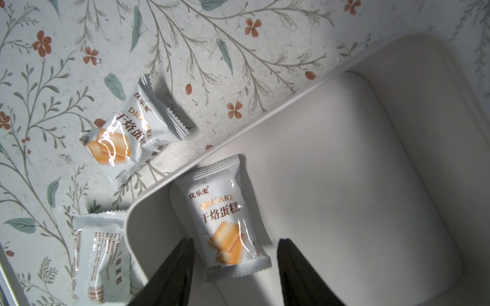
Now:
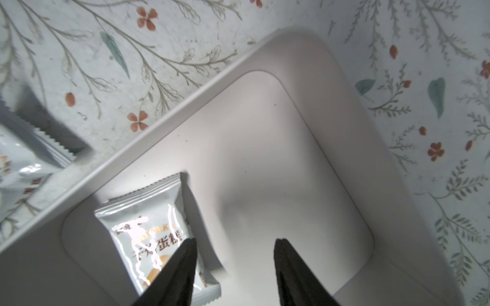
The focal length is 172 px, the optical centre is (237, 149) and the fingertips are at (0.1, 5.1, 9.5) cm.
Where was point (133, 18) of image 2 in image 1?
[242, 27]
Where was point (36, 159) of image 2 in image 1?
[167, 130]
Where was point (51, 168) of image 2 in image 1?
[175, 138]
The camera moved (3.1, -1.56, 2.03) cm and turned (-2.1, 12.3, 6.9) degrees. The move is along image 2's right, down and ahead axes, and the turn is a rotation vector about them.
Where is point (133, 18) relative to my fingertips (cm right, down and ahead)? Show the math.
In image 1: (242, 27)
Lens distortion: small
Corrected for the turn = (242, 27) rotated by (2.1, -12.3, -6.9) degrees = (188, 16)
Parallax in x = 188 - 133 = 55 px
Pixels from centre = 188 - 237 = -49 px
Depth = (focal length * move right - pixels from centre * move ahead) / parallax = (172 * 3.1 - (-49) * 2.03) / 55 = (533.2 - (-99.47)) / 55 = 632.67 / 55 = 11.5 cm
Right of the camera: about -7.0 cm
Down from the camera: about -8.2 cm
Offset = (right, down, depth) - fingertips = (-7.0, -8.2, 11.5) - (0.1, 5.1, 9.5) = (-7.1, -13.3, 2.0) cm
Would closing now pinch that exact spot? no
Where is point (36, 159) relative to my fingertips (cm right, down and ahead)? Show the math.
In image 1: (167, 130)
Lens distortion: small
Corrected for the turn = (167, 130) rotated by (2.1, -12.3, -6.9) degrees = (116, 133)
Parallax in x = 116 - 36 = 80 px
Pixels from centre = 116 - 237 = -121 px
Depth = (focal length * move right - pixels from centre * move ahead) / parallax = (172 * 3.1 - (-121) * 2.03) / 80 = (533.2 - (-245.63)) / 80 = 778.83 / 80 = 9.7 cm
Right of the camera = (x - centre x) * depth / focal length = (36 - 237) * 9.7 / 172 = -11.3 cm
Down from the camera = (y - centre y) * depth / focal length = (159 - 149) * 9.7 / 172 = 0.6 cm
Offset = (right, down, depth) - fingertips = (-11.3, 0.6, 9.7) - (0.1, 5.1, 9.5) = (-11.4, -4.5, 0.2) cm
Would closing now pinch that exact spot? no
